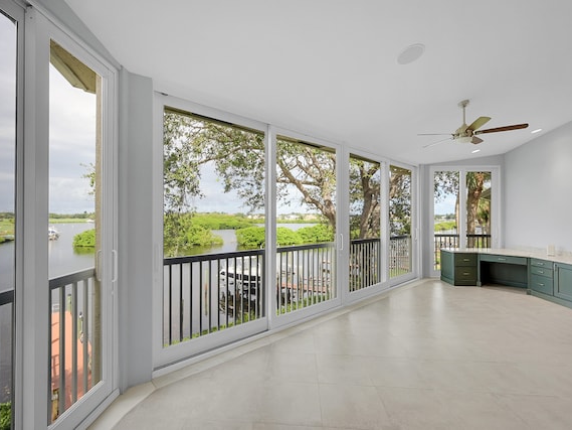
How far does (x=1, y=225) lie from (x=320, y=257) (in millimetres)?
3542

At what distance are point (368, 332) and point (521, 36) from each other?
3244 mm

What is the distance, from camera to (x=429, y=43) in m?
2.53

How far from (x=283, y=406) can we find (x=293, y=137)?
2.95 m

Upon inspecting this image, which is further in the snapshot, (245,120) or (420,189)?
(420,189)

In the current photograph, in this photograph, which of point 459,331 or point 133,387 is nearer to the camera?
point 133,387

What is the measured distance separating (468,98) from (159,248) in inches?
152

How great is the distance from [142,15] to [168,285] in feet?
7.11

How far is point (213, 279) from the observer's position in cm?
336

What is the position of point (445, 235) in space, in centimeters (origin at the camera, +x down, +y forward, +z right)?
(44, 675, 352)

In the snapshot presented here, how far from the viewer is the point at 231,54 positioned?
2.39 meters

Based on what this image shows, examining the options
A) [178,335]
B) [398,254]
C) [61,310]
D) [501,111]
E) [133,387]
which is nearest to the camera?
[61,310]

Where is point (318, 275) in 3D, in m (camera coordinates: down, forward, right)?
(0.87, 4.47, 0.47)

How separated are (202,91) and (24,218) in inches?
68.8

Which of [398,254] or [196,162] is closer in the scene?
[196,162]

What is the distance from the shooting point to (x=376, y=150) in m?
5.36

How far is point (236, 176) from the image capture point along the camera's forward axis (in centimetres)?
339

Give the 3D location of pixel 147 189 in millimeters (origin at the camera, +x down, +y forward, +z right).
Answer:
(-200, 2523, -1098)

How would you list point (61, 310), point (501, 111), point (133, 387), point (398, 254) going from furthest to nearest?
point (398, 254)
point (501, 111)
point (133, 387)
point (61, 310)

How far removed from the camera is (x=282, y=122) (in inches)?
145

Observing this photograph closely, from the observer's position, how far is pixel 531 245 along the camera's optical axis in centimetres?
594

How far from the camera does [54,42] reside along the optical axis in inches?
72.8

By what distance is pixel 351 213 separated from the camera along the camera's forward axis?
5013mm
